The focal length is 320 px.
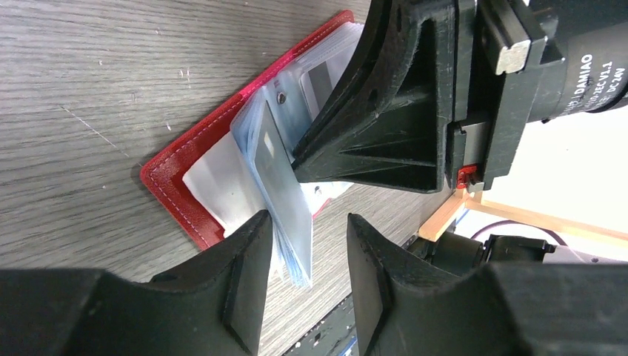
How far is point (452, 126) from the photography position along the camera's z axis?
4.77 inches

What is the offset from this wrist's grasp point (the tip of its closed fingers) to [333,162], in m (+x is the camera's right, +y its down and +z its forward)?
(0.012, -0.027, 0.013)

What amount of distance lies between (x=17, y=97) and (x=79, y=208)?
0.129 feet

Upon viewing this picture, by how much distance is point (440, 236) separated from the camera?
0.419 metres

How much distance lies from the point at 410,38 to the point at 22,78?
11.3cm

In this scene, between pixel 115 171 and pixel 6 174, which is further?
pixel 115 171

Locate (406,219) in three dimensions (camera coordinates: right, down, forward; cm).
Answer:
(10.7, 4.5, 37.1)

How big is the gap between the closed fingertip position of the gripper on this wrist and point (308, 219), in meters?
0.046

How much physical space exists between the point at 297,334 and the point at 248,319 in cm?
17.0

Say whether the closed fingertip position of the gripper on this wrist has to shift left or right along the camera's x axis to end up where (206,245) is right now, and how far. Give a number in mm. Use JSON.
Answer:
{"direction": "left", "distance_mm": 50}

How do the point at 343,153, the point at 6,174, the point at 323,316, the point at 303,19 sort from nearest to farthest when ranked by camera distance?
1. the point at 6,174
2. the point at 343,153
3. the point at 303,19
4. the point at 323,316

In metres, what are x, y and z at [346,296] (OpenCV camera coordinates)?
(0.031, 0.108, 0.296)

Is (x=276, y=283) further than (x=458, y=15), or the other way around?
(x=276, y=283)

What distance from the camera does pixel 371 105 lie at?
12.3cm

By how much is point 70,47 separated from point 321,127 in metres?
0.103

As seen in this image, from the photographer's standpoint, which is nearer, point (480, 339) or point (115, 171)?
point (480, 339)

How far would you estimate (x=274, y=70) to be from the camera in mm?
166

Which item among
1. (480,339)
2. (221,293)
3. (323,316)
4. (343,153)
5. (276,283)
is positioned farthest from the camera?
(323,316)

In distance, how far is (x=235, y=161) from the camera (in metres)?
0.159

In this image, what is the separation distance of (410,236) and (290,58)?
294 millimetres

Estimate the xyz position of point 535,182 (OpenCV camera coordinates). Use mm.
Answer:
(435, 4, 623)

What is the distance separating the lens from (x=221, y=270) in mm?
78

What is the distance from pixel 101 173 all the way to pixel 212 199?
5.0cm

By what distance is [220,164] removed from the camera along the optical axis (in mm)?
153

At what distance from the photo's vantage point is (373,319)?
0.078 m

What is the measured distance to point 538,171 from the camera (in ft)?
2.019

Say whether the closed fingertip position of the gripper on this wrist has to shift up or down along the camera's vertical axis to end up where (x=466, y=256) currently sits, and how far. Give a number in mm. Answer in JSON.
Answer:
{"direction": "down", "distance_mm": 81}
